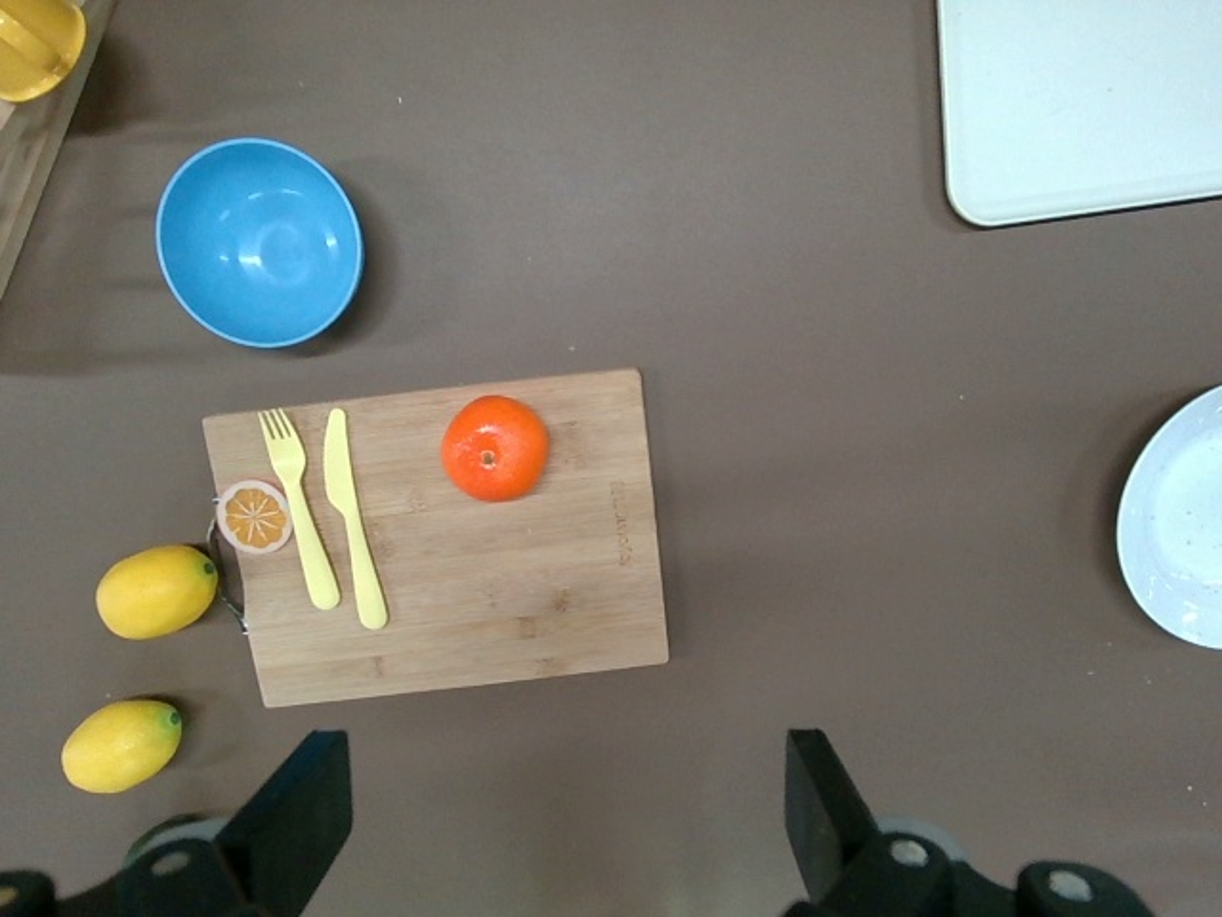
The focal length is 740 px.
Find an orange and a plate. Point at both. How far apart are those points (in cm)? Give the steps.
Orange: pixel (493, 444), depth: about 50.5 cm
Plate: pixel (1169, 526), depth: about 59.8 cm
Difference in the image plane: about 53.9 cm
Depth difference = 59.8 - 50.5 = 9.3 cm
Distance = sqrt(difference in the image plane^2 + depth difference^2) = sqrt(53.9^2 + 9.3^2) = 54.7 cm
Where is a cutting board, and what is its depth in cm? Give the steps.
Location: (541, 583)
Opposite edges: (238, 561), (654, 516)
Apparent size = sqrt((654 - 238)^2 + (561 - 516)^2) = 418 px
Physical size: about 32.4 cm
Distance from the camera = focal length * physical size / apparent size = 740 * 32.4 / 418 = 57.4 cm
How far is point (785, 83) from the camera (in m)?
0.536
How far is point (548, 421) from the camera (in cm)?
56.1
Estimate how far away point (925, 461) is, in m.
0.588
